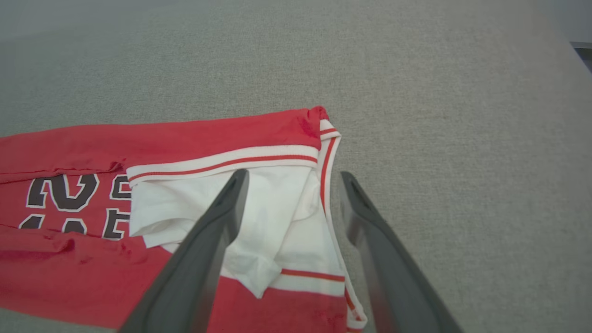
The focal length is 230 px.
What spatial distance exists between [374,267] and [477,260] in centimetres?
14.0

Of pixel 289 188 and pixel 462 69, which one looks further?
pixel 462 69

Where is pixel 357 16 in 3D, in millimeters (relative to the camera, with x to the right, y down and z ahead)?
(73, -172, 263)

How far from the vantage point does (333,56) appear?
235mm

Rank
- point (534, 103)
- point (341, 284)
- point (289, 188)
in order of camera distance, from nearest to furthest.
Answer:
point (341, 284), point (289, 188), point (534, 103)

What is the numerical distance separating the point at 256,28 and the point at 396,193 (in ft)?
0.792

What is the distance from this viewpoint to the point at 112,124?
0.215 meters

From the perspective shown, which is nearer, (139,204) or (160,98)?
(139,204)

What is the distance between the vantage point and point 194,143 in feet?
0.641

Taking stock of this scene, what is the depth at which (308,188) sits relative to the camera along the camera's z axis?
0.565 ft

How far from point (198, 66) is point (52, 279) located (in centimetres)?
23.0

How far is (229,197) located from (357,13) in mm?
281

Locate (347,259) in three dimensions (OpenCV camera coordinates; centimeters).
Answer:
(3.8, 6.8, 16.2)

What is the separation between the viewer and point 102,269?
0.168 metres

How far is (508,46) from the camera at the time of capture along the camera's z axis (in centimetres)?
22.7

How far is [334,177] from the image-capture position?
18.2 centimetres

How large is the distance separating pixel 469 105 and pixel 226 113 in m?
0.222

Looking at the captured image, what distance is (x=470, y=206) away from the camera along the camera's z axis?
0.548 feet

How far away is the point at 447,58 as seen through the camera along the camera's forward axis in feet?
0.732

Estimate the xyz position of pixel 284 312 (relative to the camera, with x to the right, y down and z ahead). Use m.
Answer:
(-0.007, 0.098, 0.147)

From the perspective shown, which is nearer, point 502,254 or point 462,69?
point 502,254

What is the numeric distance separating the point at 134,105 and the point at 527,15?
1.500 feet

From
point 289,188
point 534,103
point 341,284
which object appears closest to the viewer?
point 341,284
